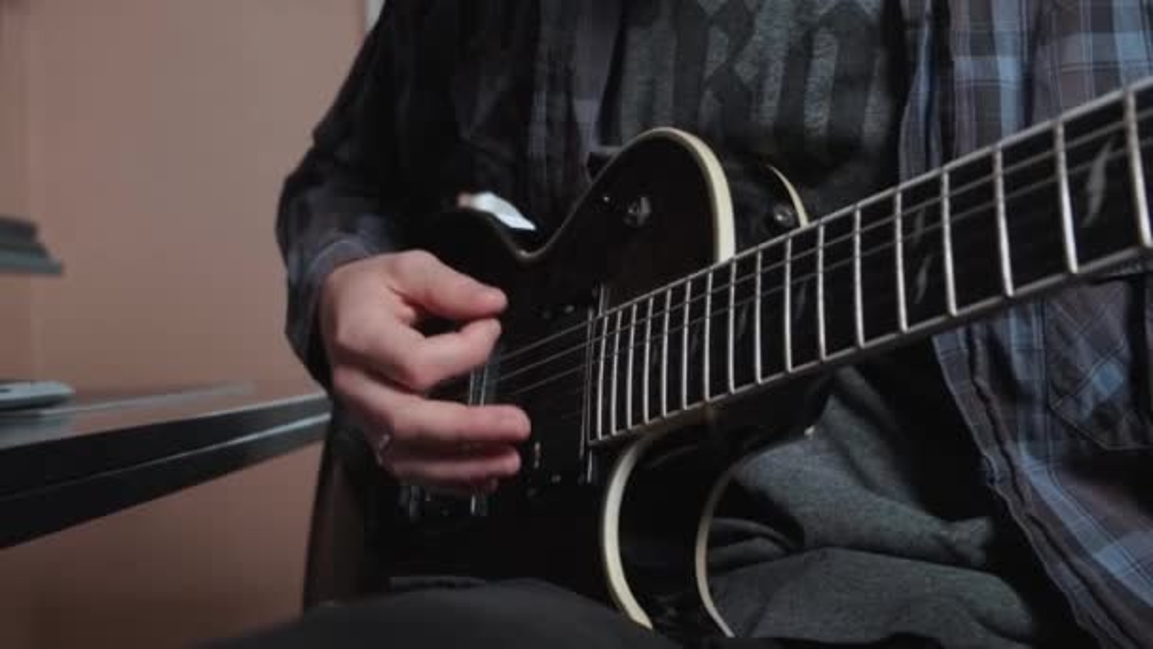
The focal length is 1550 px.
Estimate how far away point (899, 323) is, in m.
0.534
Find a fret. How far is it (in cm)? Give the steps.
Pixel: (1064, 196)
Opposite edges: (1057, 120), (1072, 272)
Size in pixels = sqrt((1072 - 1057)**2 + (272 - 120)**2) = 153 px
Physical size ~ 4.9 cm
Distance = focal length * physical size / size in pixels = 1550 * 4.9 / 153 = 49.6 cm
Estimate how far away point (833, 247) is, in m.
0.567
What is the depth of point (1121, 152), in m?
0.491
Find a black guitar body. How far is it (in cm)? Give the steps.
Pixel: (564, 454)
Opposite edges: (556, 579), (640, 139)
Size in pixels = sqrt((640 - 556)**2 + (579 - 139)**2) = 448 px
Physical size ~ 20.4 cm
Distance = focal length * physical size / size in pixels = 1550 * 20.4 / 448 = 70.6 cm
